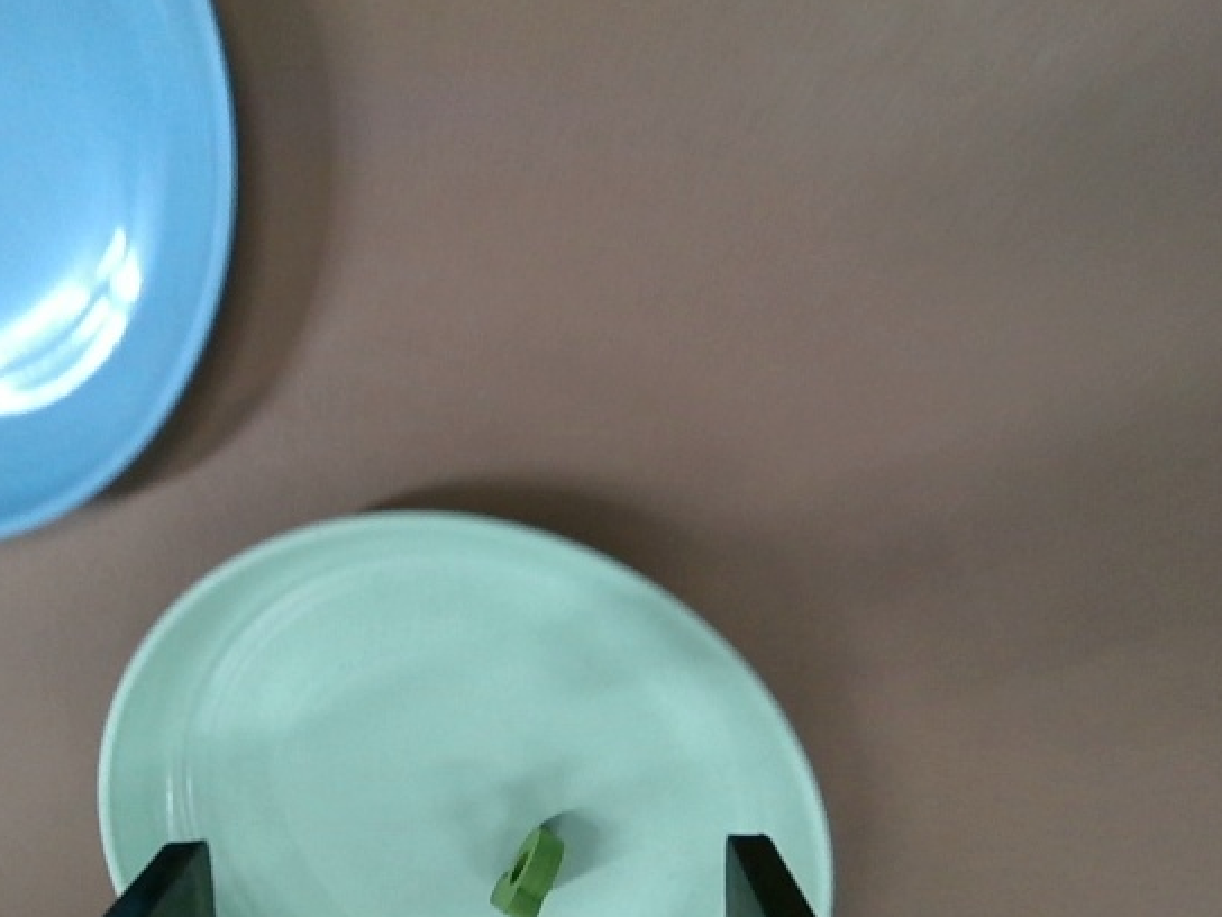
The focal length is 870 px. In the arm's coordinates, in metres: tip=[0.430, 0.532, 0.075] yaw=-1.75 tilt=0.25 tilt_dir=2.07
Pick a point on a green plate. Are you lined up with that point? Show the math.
Green plate: at (378, 697)
Spot straight below the gripper: (539, 684)
Error right in the image ≈ -0.045 m
Error up in the image ≈ -0.007 m
Image right, in the arm's axes = (cos(yaw), sin(yaw)) = (cos(-1.75), sin(-1.75)) = (-0.178, -0.984)
Image up, in the arm's axes = (-sin(yaw), cos(yaw)) = (0.984, -0.178)
Move = error right * image right + error up * image up = -0.045 * (-0.178, -0.984) + (-0.007) * (0.984, -0.178) = (0.001, 0.046) m
Goal = tip + move = (0.430, 0.532) + (0.001, 0.046) = (0.431, 0.578) m
Distance to move = sqrt(0.001^2 + 0.046^2) = 0.046 m
Lined up (within 0.02 m)? 0.046 >= 0.02, so no
